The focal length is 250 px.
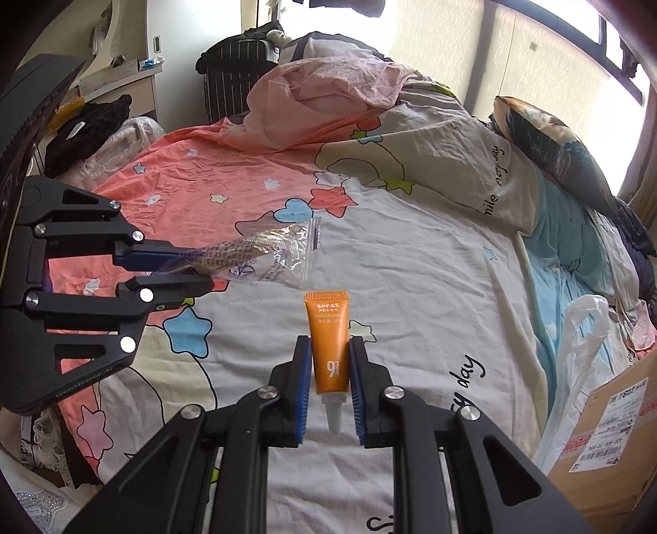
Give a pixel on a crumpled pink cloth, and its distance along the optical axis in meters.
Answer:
[324,103], 0.437 meters

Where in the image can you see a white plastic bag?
[574,349]

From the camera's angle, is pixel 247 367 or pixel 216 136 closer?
pixel 247 367

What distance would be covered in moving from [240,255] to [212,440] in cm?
8.9

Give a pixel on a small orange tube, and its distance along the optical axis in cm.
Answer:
(329, 341), 11.8 cm

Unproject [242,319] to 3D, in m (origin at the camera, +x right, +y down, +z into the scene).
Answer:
(-0.090, 0.040, 0.250)

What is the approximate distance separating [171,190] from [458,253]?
519 millimetres

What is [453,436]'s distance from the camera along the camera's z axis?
0.062 metres

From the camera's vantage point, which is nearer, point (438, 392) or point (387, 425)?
point (387, 425)

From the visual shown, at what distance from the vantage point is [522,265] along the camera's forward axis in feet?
1.116

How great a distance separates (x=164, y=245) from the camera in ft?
0.404

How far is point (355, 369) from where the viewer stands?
9.5 cm

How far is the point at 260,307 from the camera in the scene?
262 mm

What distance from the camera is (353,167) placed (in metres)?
0.470

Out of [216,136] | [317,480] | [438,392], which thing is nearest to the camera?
[317,480]

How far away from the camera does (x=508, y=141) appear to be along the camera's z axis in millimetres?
415

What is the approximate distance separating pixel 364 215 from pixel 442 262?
0.135 m

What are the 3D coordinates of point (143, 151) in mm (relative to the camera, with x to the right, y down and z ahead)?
(-473, -330, 449)

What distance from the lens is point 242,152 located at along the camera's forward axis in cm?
49.5

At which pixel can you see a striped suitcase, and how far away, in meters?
[234, 78], 0.674 meters

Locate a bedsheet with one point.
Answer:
(410, 296)

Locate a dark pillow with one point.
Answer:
(554, 144)

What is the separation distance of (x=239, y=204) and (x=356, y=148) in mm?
246
